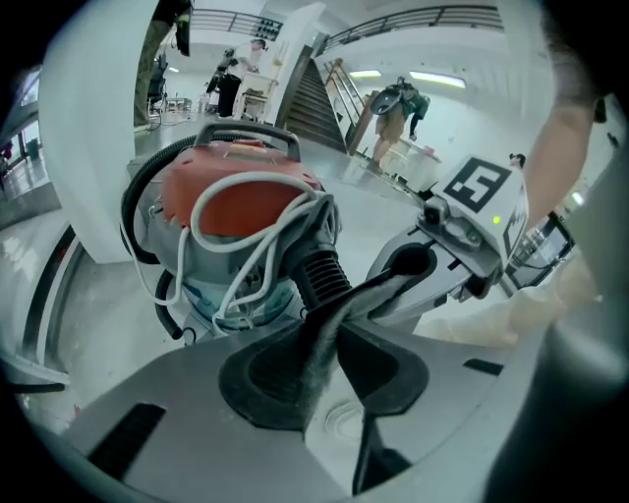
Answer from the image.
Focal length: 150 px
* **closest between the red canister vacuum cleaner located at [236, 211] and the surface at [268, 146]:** The red canister vacuum cleaner located at [236, 211].
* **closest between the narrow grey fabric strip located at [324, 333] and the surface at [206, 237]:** The narrow grey fabric strip located at [324, 333].
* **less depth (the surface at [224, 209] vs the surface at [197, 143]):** The surface at [224, 209].
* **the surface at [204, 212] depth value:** 11 centimeters.
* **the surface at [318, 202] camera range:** 13 centimeters.
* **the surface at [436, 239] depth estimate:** 12 centimeters.
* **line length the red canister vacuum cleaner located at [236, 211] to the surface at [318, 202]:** 7 centimeters.
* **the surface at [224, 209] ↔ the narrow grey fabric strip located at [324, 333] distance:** 12 centimeters.
